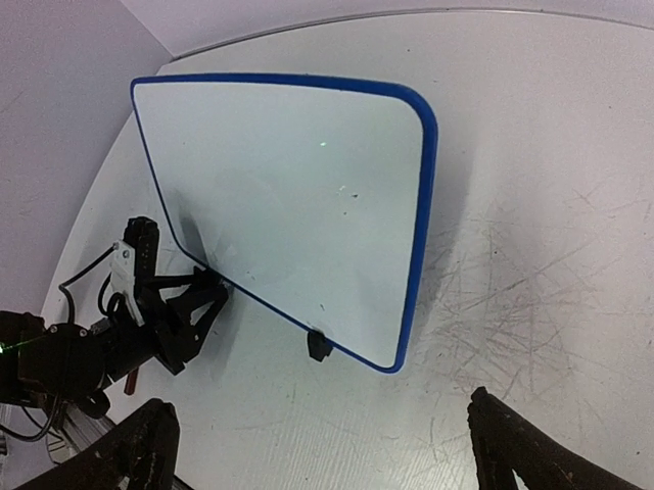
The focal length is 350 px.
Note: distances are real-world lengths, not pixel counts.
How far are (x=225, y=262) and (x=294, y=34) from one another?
17.46 inches

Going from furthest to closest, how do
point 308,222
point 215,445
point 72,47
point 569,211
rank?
point 72,47
point 215,445
point 569,211
point 308,222

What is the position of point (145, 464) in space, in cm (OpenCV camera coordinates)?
(-4.9, 6.2, 7.7)

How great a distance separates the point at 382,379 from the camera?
0.285 meters

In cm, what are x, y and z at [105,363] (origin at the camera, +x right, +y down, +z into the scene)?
(-18.8, 10.4, 25.8)

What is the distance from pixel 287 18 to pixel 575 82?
20.33 inches

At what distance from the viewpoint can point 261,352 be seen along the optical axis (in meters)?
0.341

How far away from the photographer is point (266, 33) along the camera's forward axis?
1.997ft

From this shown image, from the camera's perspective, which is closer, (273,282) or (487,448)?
(487,448)

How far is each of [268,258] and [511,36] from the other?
0.418 m

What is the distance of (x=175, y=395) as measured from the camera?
36.6cm

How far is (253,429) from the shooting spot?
0.314 metres

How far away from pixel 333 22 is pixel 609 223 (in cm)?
50.7

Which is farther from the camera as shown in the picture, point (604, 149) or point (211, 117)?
point (604, 149)

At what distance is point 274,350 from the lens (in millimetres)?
336

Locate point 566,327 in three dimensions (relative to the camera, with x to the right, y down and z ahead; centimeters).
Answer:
(20.3, 6.7, 23.5)

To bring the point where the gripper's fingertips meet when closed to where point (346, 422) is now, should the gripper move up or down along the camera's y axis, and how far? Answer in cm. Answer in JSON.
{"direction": "down", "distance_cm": 10.4}

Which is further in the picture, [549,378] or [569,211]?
[569,211]

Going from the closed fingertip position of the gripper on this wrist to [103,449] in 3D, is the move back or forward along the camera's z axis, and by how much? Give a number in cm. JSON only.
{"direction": "back", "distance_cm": 3.5}

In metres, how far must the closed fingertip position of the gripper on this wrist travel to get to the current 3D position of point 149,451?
0.052

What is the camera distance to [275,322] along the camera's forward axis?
13.66 inches

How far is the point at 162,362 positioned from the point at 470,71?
0.475m

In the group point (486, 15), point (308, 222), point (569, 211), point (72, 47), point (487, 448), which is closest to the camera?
point (487, 448)

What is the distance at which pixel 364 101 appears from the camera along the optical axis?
0.151m

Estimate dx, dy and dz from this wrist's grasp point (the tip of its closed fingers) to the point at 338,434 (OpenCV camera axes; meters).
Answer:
(0.015, 0.116, 0.187)

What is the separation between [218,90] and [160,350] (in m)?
0.235

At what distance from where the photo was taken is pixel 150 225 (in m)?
0.281
